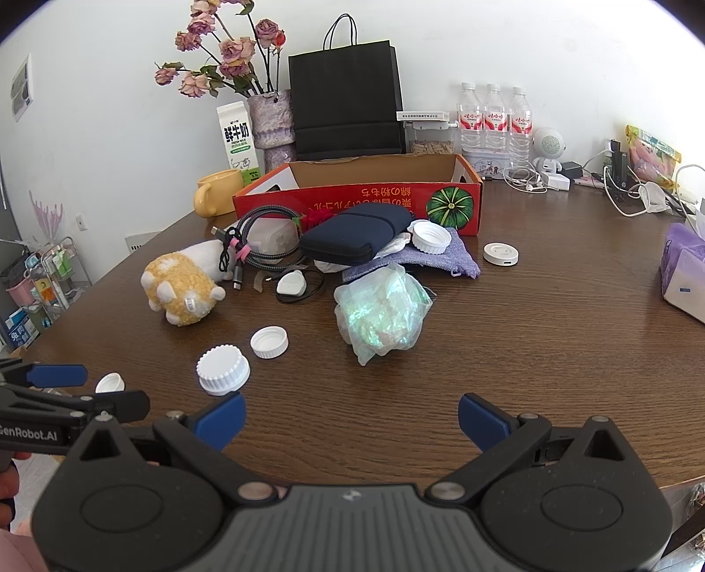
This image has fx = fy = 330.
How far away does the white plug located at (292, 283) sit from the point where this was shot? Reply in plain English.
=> The depth is 12.5 inches.
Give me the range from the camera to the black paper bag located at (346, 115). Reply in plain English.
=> 25.4 inches.
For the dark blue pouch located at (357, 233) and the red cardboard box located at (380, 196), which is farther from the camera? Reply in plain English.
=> The red cardboard box is the more distant one.
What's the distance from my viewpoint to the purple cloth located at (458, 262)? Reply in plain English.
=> I'd say 12.4 inches.
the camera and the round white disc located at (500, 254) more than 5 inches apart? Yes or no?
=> yes
